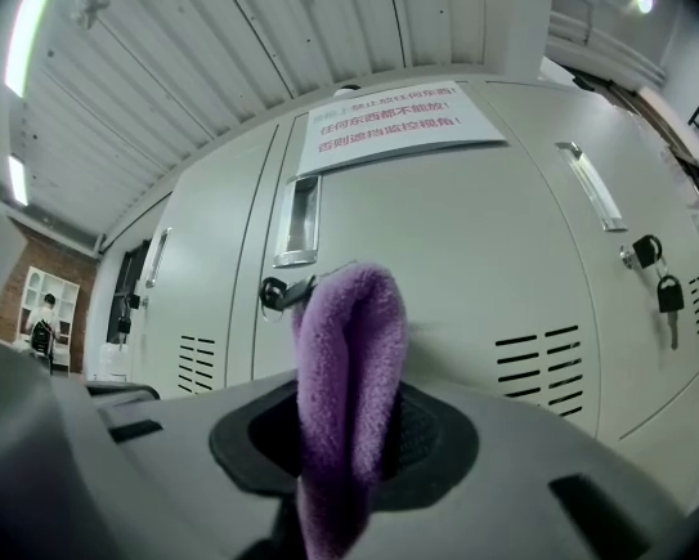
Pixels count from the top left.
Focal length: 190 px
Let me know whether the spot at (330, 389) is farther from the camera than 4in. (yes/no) no
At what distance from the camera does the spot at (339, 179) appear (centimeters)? The spot at (339, 179) sits 17.2cm from the camera.
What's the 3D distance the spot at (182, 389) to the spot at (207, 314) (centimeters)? From the spot at (182, 389) to the spot at (207, 314) it is 9.4cm.
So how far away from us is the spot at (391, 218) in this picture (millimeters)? Relative to the camera, the spot at (391, 218) sits at a depth of 145mm.
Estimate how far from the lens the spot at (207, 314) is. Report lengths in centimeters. The z-distance from the camera to the spot at (207, 314) is 17.3cm.
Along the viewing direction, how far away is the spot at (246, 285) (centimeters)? The spot at (246, 285) sits 16.8cm from the camera.
